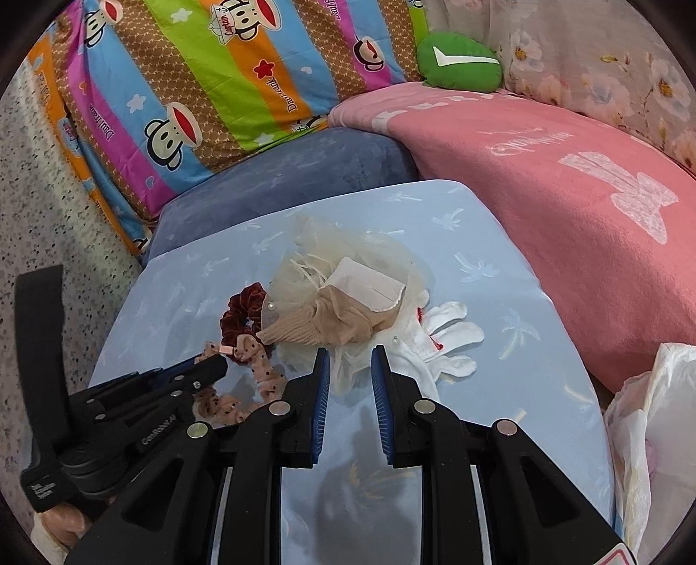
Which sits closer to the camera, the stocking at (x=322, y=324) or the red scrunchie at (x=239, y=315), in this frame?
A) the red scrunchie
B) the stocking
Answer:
B
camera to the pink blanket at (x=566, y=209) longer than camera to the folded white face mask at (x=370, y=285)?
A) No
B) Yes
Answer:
B
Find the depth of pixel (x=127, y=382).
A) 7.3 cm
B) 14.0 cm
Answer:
B
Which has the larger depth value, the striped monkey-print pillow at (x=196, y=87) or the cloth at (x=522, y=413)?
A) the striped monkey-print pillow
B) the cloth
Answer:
A
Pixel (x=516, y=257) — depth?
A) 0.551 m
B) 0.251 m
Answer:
B
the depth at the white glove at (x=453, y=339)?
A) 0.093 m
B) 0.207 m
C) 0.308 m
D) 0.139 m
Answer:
B
